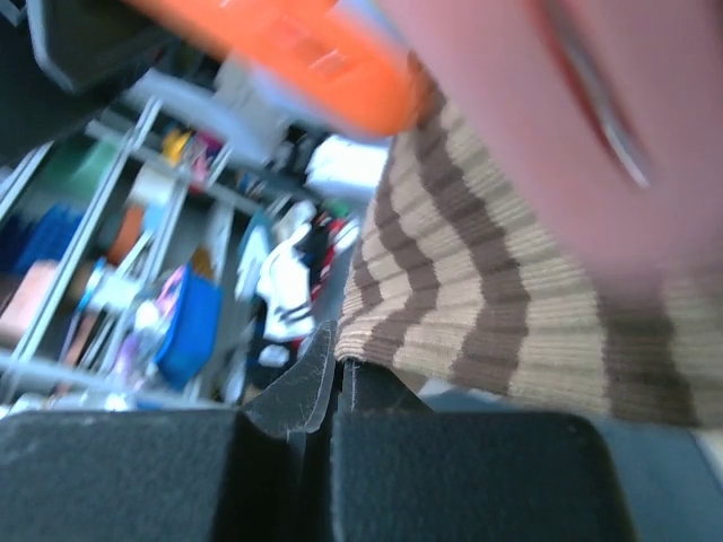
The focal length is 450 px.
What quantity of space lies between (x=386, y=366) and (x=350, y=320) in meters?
0.03

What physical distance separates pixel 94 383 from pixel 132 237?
2.734 feet

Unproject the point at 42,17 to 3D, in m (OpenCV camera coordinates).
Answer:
(-0.104, -0.083, 0.142)

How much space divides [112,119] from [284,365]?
2.14m

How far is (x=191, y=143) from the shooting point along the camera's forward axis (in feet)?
7.44

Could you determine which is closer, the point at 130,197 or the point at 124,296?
the point at 124,296

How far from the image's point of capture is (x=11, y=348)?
5.243ft

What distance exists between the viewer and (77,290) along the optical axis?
1848mm

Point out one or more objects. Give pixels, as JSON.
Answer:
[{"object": "sock", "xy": [508, 305]}, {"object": "blurred clip", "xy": [305, 57]}]

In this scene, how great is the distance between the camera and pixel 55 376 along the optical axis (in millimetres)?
1585

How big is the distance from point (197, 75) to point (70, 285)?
6.123ft

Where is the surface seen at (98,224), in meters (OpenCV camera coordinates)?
(-1.278, -0.237, 2.114)

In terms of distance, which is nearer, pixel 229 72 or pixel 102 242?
pixel 229 72

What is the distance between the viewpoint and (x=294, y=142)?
0.56 metres

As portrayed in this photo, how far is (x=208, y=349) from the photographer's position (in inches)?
69.33

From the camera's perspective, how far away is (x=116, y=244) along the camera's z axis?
2158 millimetres

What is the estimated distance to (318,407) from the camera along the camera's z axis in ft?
0.26

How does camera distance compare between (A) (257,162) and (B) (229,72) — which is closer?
(B) (229,72)
